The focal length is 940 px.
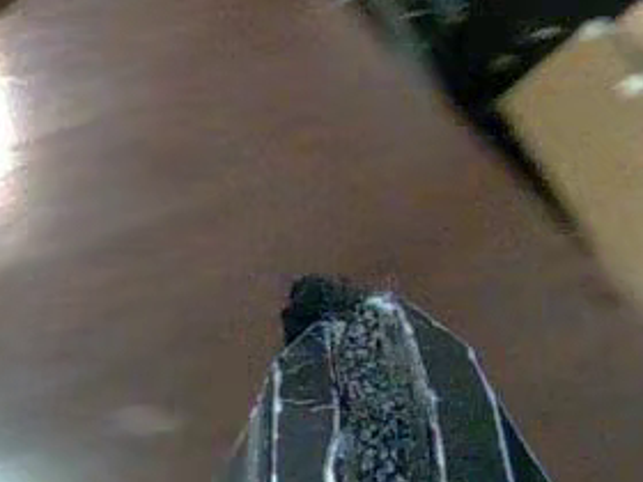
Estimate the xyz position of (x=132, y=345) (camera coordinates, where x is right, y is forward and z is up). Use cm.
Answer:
(-5.8, 27.8, -3.1)

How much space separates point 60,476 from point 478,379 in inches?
7.32

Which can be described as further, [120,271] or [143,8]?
[143,8]

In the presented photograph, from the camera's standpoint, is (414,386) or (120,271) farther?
(120,271)

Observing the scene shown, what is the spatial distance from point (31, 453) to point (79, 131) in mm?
146

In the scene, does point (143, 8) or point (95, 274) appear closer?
point (95, 274)

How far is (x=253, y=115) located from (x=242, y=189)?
0.139 feet

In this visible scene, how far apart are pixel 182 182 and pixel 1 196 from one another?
6.7 centimetres

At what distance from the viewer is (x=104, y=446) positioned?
253 millimetres

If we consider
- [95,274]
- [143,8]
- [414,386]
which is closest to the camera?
[414,386]

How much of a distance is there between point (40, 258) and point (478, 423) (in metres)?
0.247

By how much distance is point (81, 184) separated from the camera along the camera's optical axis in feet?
1.090

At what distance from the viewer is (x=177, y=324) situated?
283 millimetres

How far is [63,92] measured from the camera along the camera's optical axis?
0.375m

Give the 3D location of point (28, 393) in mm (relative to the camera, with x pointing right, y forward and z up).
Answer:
(-86, 266, -45)

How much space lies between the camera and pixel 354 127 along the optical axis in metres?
0.349

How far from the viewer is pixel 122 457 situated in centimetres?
25.0

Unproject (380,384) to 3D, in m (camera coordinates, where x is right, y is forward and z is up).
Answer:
(0.005, 0.090, -0.014)

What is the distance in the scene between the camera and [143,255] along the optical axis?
30.5 cm

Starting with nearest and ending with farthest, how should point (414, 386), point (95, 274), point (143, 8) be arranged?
point (414, 386) < point (95, 274) < point (143, 8)

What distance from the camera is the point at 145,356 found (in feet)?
0.901

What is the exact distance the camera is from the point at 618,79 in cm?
98.6

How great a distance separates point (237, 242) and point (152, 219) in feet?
0.108
